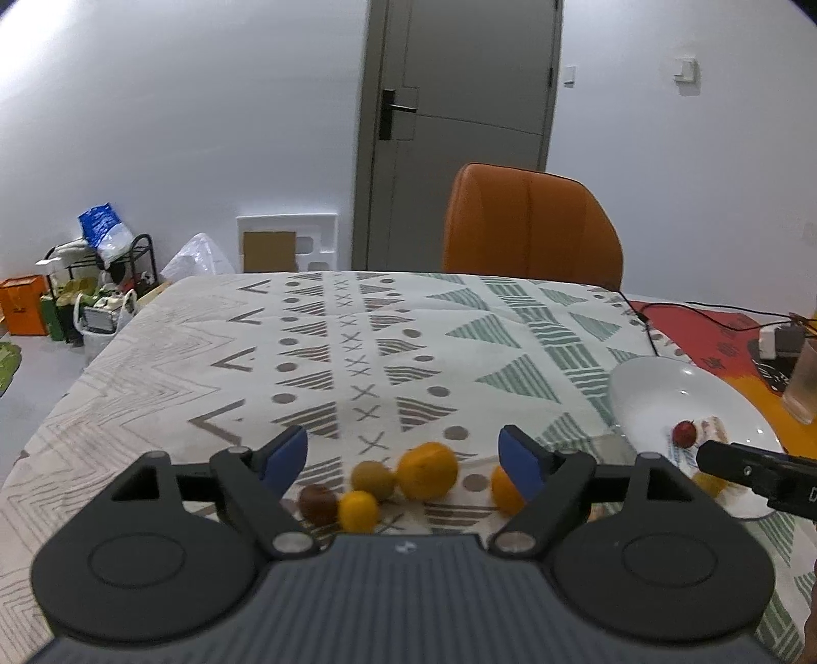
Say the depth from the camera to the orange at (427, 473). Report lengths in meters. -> 0.211 m
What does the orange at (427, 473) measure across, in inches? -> 1.5 in
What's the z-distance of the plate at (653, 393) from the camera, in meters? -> 0.309 m
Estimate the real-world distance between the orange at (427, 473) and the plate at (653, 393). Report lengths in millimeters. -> 250 mm
